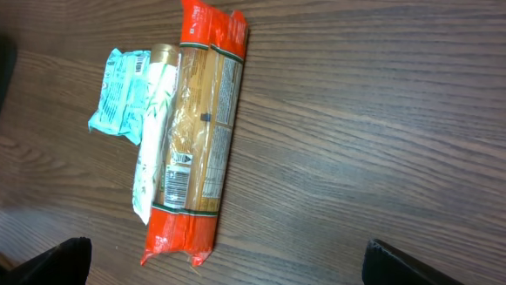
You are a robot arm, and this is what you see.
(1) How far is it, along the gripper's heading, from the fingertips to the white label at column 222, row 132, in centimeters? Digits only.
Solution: 23.1
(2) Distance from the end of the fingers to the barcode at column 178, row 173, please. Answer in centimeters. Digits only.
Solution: 21.4
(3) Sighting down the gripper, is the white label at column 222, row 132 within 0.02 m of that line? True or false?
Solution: False.
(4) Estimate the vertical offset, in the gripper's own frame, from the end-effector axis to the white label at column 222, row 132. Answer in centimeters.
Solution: 4.5 down
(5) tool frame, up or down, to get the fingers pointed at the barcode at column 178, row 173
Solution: down
